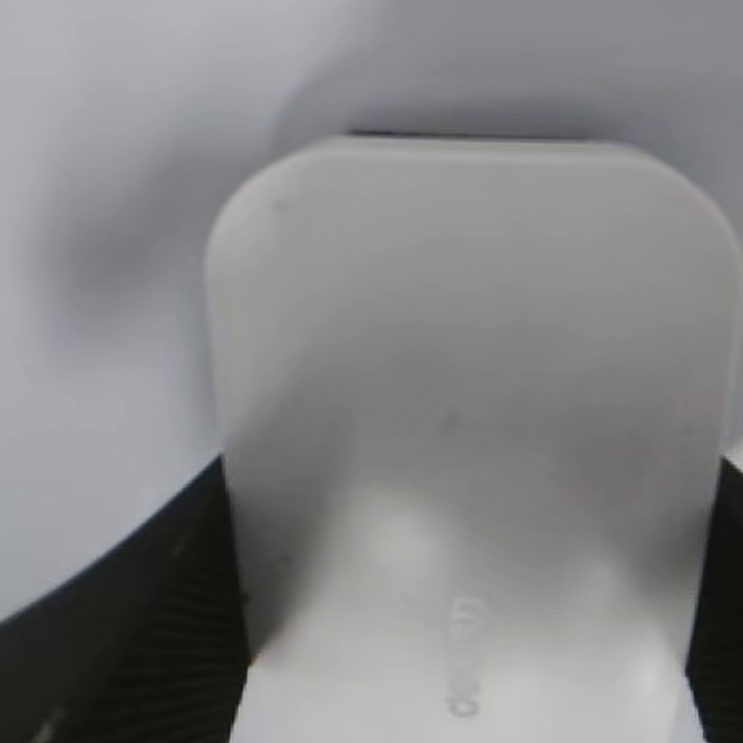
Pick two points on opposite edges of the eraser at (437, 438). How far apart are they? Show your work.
Physical span ~ 6.3 cm
Endpoints: (223, 438), (721, 438)
Apparent span = 721 - 223 = 498 px
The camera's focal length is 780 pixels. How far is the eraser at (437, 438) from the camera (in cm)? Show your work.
Distance from the camera = focal length * physical span / apparent span = 780 * 6.3 / 498 = 9.9 cm
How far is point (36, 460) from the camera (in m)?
0.14
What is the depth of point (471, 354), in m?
0.10
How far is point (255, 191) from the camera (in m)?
0.09
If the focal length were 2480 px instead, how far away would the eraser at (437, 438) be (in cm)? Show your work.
Distance from the camera = focal length * physical span / apparent span = 2480 * 6.3 / 498 = 31.4 cm
